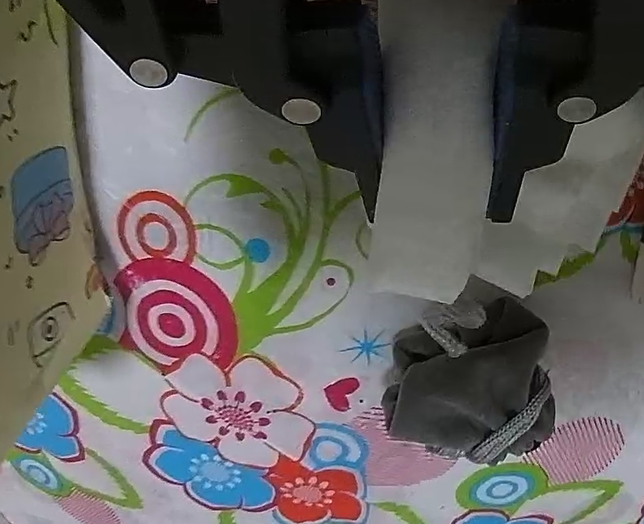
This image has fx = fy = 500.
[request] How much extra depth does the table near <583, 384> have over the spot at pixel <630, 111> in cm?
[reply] ~8.3 cm
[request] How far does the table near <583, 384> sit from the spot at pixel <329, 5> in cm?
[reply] ~17.9 cm
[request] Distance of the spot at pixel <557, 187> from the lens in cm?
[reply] ~11.9 cm
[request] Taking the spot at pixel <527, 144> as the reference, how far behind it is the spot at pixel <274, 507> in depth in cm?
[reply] ~16.6 cm
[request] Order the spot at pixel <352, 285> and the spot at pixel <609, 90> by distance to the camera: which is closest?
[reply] the spot at pixel <609, 90>
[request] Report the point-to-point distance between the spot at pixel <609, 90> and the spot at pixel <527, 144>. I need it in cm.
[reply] ~2.1 cm
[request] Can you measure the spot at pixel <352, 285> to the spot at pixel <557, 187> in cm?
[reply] ~7.6 cm
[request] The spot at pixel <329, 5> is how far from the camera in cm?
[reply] ~7.5 cm
